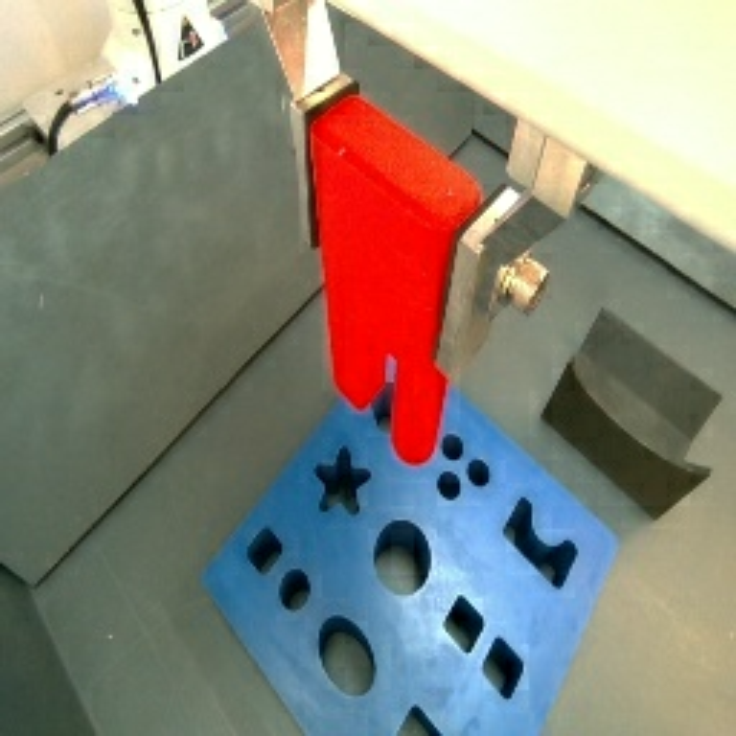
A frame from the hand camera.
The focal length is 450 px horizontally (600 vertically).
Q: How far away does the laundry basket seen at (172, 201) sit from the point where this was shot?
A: I'd need a view that shows the laundry basket, and this one doesn't.
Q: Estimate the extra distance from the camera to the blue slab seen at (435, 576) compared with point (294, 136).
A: 19.2 cm.
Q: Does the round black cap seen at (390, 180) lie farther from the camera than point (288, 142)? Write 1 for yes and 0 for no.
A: The camera can't see the round black cap from here.
